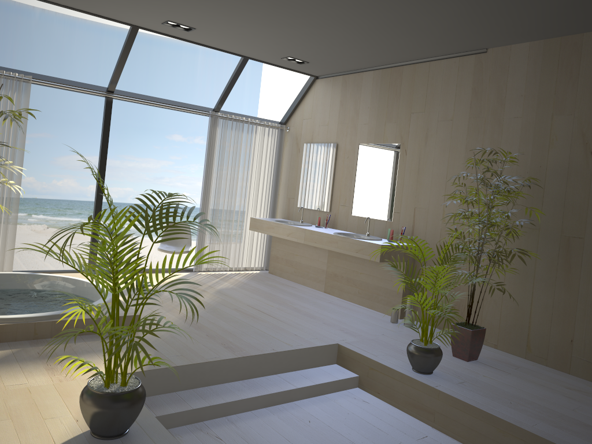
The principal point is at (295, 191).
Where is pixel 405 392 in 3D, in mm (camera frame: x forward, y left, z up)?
(3657, -783, -1440)

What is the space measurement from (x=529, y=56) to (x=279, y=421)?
367cm

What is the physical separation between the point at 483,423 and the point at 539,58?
3063mm

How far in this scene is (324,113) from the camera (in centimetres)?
671

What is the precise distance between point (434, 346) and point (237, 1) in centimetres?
316

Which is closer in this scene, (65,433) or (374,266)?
(65,433)

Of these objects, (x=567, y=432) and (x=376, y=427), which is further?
(x=376, y=427)

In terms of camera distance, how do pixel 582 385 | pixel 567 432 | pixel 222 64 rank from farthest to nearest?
pixel 222 64, pixel 582 385, pixel 567 432

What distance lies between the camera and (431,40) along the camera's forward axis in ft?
15.7

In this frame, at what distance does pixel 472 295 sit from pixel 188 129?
1379 centimetres

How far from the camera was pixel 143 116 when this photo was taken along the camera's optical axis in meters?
16.2

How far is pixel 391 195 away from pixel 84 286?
10.8ft

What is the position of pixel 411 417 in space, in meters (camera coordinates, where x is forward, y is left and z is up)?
(3.58, -0.81, -1.58)

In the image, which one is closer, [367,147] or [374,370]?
[374,370]

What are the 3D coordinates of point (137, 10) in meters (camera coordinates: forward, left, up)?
(4.85, 1.50, 1.71)

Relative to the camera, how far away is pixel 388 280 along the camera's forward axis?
546cm

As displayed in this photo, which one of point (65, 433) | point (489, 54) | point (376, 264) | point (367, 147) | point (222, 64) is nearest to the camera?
point (65, 433)

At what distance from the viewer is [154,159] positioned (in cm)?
1634

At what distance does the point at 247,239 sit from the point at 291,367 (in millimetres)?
3233

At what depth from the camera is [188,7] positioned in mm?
4594

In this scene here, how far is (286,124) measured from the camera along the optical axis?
7369 mm

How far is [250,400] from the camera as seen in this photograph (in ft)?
11.2

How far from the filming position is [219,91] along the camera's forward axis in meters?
17.0
